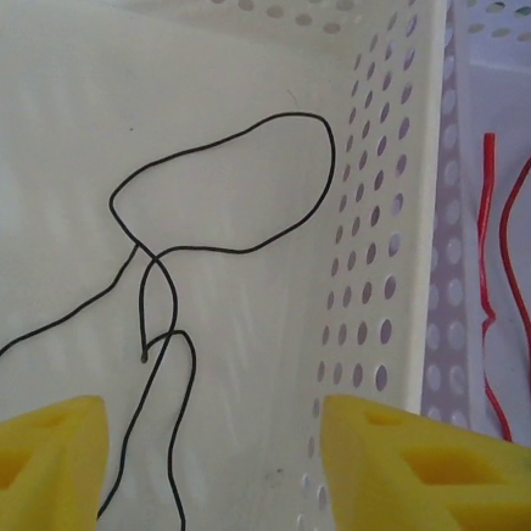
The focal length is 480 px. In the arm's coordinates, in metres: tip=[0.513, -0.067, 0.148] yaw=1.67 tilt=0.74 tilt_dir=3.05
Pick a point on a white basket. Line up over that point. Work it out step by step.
White basket: pixel (383, 129)
Where the gripper would land: (165, 396)
Error right in the picture ≈ 0.079 m
Error up in the picture ≈ 0.102 m
Picture right, in the arm's axes = (cos(yaw), sin(yaw)) = (cos(1.67), sin(1.67)) = (-0.099, 0.995)
Picture up, in the arm's axes = (-sin(yaw), cos(yaw)) = (-0.995, -0.099)
Move = error right × picture right + error up × picture up = 0.079 × (-0.099, 0.995) + 0.102 × (-0.995, -0.099) = (-0.109, 0.069) m
Goal = tip + move = (0.513, -0.067) + (-0.109, 0.069) = (0.404, 0.002) m
Distance to move = √((-0.109)² + 0.069²) = 0.129 m
Lined up before moving (within 0.02 m)? 0.129 ≥ 0.02, so no
